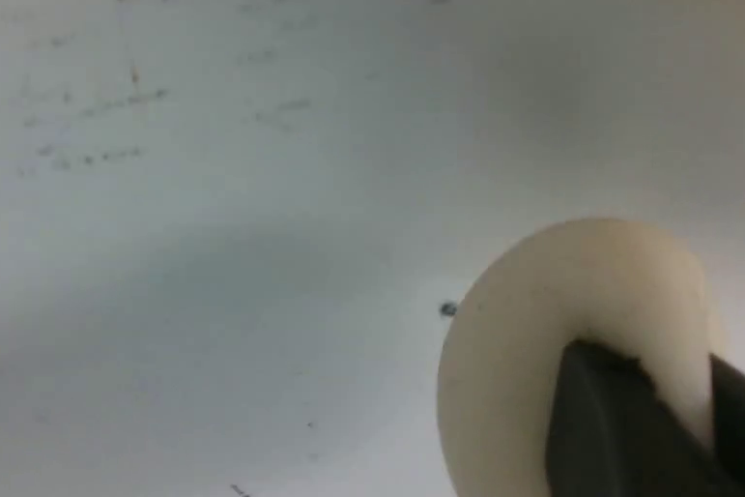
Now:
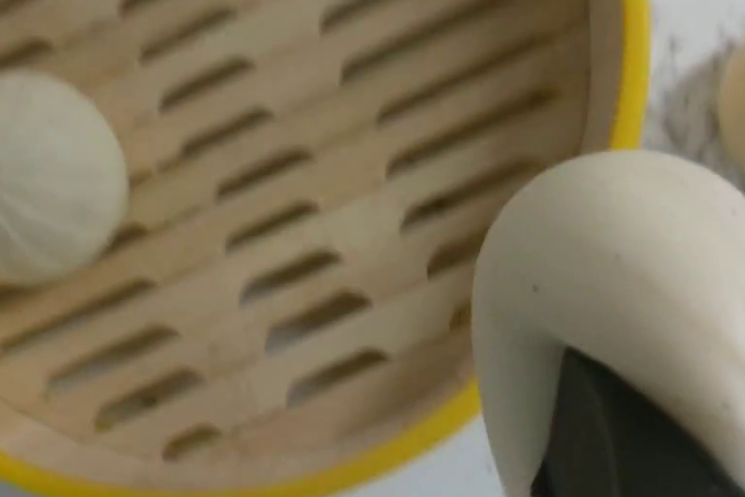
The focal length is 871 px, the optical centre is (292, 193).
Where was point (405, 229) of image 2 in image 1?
out of view
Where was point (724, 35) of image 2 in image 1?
out of view
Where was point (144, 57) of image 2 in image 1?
out of view
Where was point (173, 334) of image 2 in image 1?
out of view
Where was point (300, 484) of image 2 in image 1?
out of view
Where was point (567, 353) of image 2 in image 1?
on the gripper
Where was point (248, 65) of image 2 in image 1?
out of view
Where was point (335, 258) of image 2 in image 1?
out of view
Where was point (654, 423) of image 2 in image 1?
on the gripper
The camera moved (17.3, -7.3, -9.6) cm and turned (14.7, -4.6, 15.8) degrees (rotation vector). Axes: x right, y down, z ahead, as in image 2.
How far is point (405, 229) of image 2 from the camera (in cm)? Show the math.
In image 1: out of view, so can't triangulate
Estimated depth ≈ 22.8 cm
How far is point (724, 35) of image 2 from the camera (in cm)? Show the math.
In image 1: out of view, so can't triangulate
Estimated depth ≈ 24.9 cm
